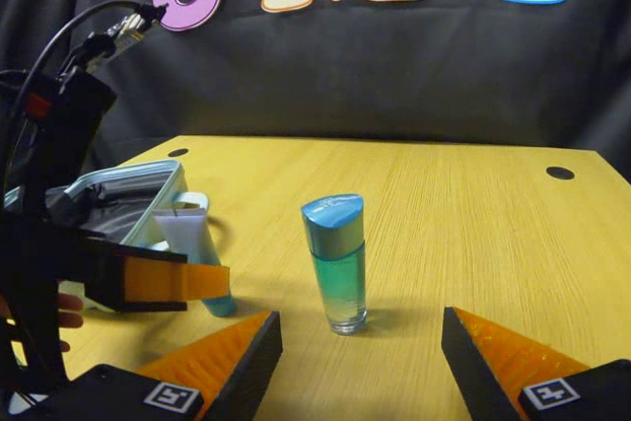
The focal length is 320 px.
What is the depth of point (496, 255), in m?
0.366
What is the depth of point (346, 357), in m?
0.248
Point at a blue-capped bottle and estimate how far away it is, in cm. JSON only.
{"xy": [333, 213], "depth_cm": 21.5}
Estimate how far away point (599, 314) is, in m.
0.247
